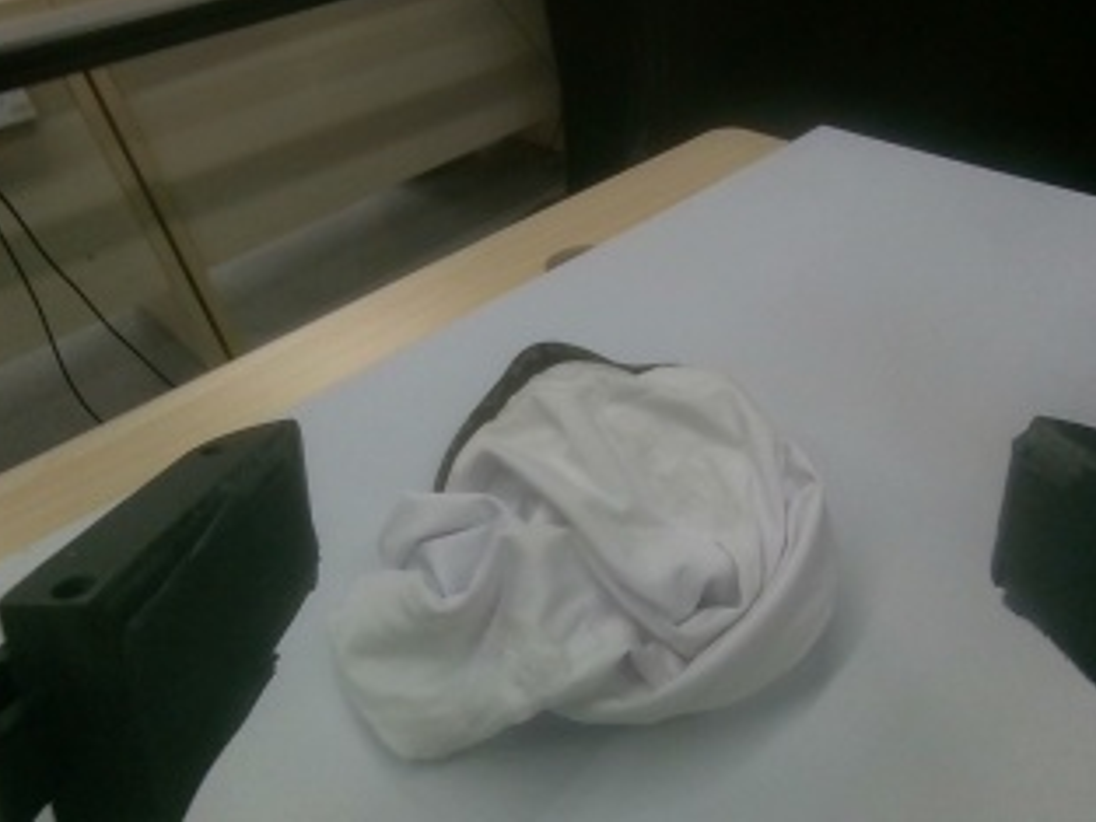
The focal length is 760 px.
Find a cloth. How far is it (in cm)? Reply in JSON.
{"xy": [607, 536], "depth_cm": 24.6}
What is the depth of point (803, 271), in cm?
45.8
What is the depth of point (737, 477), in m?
0.264
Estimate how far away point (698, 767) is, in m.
0.243
